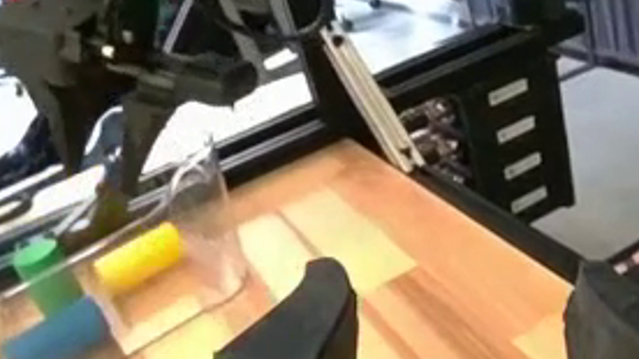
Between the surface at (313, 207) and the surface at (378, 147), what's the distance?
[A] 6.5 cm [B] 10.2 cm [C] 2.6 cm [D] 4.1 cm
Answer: B
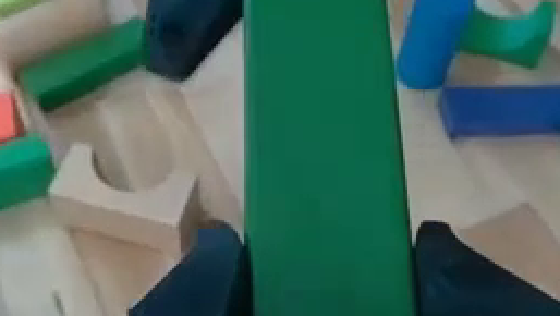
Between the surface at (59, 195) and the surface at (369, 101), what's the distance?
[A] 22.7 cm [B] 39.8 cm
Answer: A
